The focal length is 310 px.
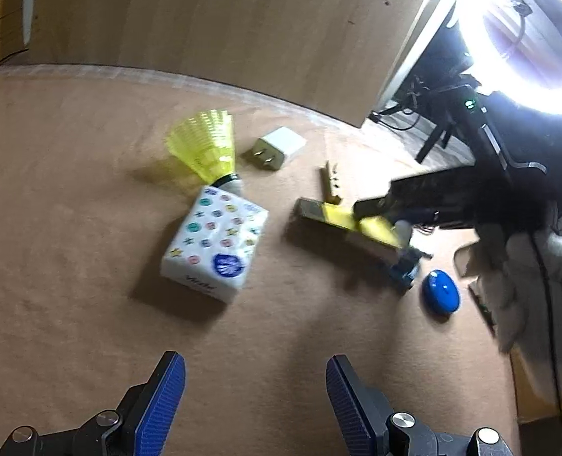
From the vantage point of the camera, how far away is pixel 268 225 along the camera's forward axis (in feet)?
0.865

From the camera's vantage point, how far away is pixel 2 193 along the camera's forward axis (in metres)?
0.186

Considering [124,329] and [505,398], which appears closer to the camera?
[124,329]

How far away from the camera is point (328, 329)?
0.221m

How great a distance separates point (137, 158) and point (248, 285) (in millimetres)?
160

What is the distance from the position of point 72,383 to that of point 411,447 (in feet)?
0.585

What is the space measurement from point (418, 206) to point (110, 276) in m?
0.225

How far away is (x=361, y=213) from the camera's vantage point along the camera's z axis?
27.8 cm

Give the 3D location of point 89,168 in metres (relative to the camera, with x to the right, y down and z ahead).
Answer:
(-0.168, -0.060, 0.234)

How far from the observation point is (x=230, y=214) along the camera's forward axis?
0.714 ft

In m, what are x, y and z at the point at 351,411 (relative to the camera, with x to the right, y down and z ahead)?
(0.023, 0.055, 0.080)

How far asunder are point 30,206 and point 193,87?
0.873 feet

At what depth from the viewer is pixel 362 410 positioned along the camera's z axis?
75 millimetres

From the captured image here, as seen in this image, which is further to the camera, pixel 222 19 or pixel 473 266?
pixel 222 19

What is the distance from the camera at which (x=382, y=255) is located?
0.953ft

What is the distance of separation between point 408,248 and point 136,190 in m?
0.260

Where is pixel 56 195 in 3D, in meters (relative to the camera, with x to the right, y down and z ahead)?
(-0.184, -0.035, 0.206)

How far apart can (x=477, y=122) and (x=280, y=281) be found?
0.196 m

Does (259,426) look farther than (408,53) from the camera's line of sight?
No

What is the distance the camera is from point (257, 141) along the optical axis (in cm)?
30.6

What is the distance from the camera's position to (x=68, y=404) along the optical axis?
12.4 centimetres

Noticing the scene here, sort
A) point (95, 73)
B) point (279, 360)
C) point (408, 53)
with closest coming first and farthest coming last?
1. point (279, 360)
2. point (95, 73)
3. point (408, 53)

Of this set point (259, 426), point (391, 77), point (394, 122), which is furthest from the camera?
point (394, 122)
